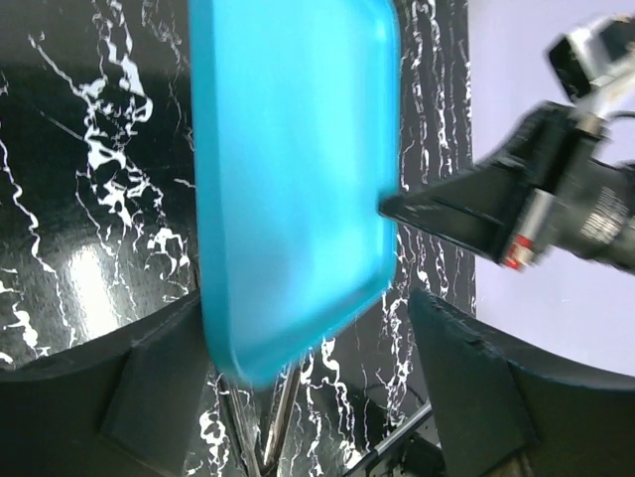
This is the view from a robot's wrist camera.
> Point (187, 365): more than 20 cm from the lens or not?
no
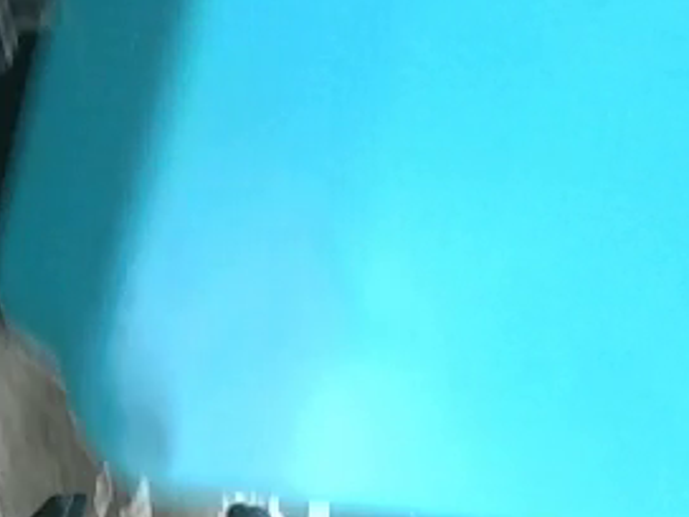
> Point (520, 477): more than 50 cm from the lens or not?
no
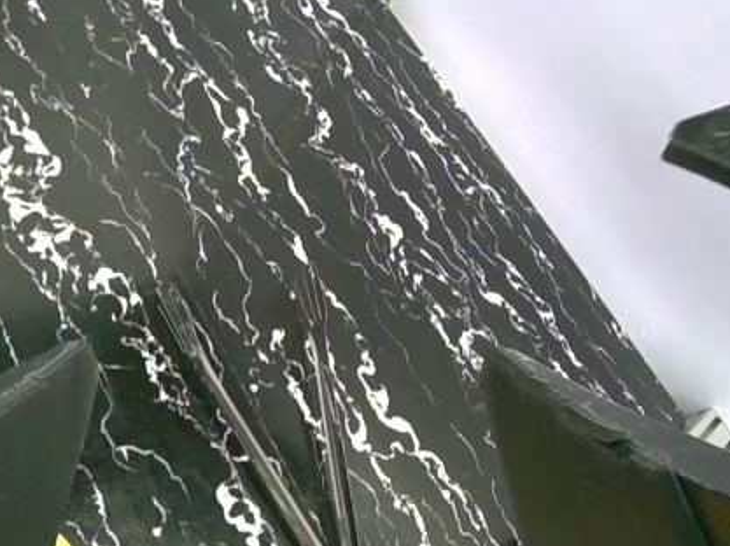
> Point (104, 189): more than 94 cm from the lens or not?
no
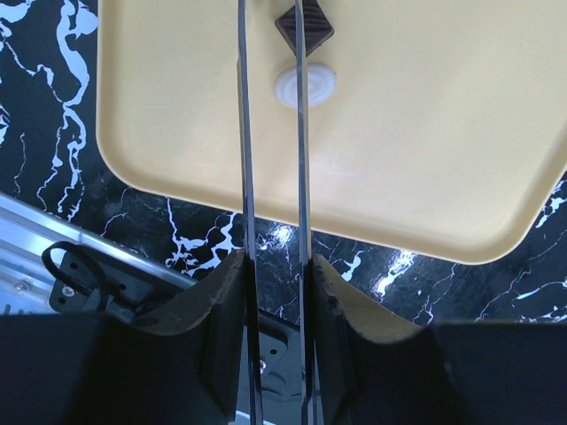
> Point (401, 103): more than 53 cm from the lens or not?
no
